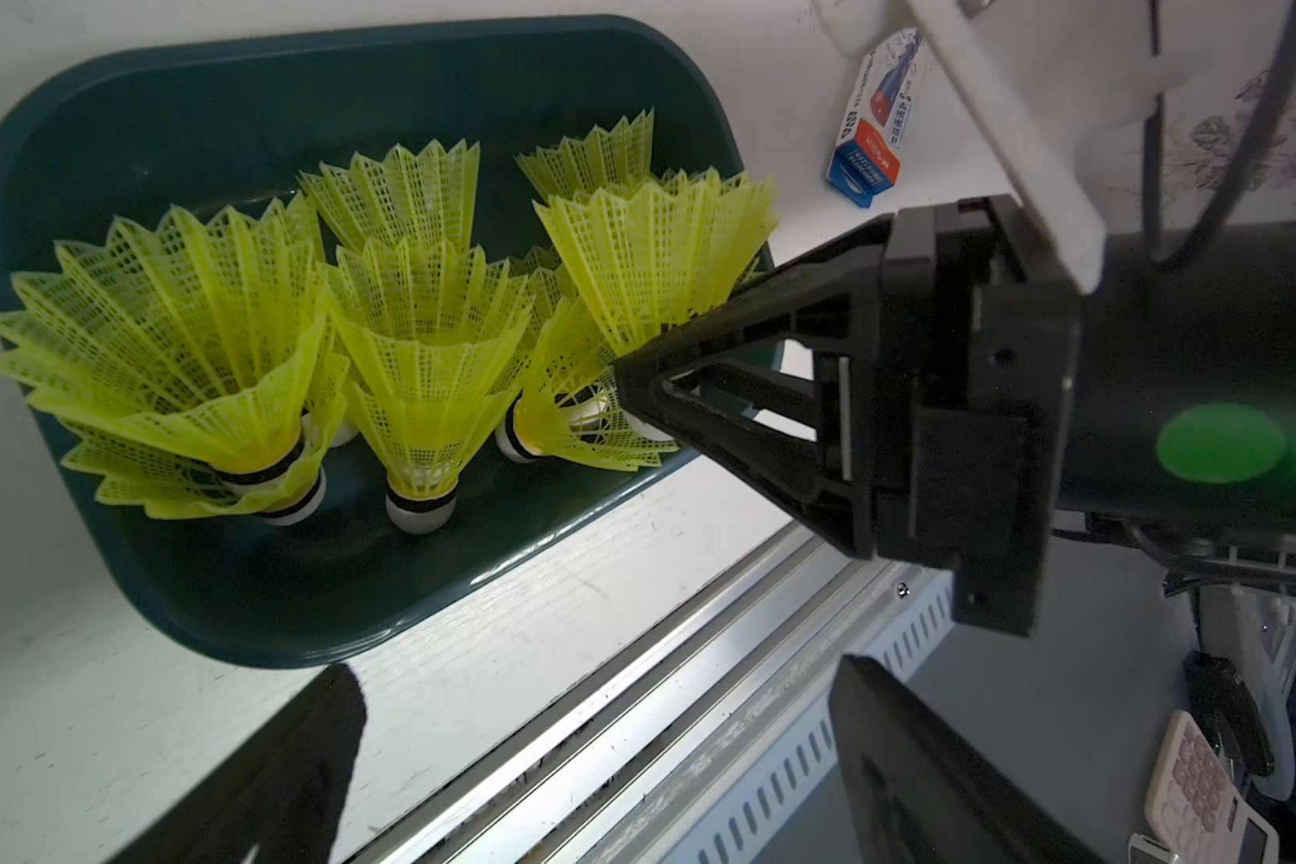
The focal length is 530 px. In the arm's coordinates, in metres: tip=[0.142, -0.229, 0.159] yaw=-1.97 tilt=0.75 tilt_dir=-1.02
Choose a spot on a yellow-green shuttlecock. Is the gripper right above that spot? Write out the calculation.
Yellow-green shuttlecock: pixel (658, 252)
Spot straight below the gripper: (480, 583)
Error right in the image ≈ 0.038 m
Error up in the image ≈ 0.094 m
Image right, in the arm's axes = (cos(yaw), sin(yaw)) = (cos(-1.97), sin(-1.97)) = (-0.389, -0.921)
Image up, in the arm's axes = (-sin(yaw), cos(yaw)) = (0.921, -0.389)
Move = error right · image right + error up · image up = 0.038 · (-0.389, -0.921) + 0.094 · (0.921, -0.389) = (0.072, -0.072) m
Goal = tip + move = (0.142, -0.229) + (0.072, -0.072) = (0.214, -0.301) m
Distance to move = √(0.072² + (-0.072)²) = 0.102 m
Lined up (within 0.02 m)? 0.102 ≥ 0.02, so no
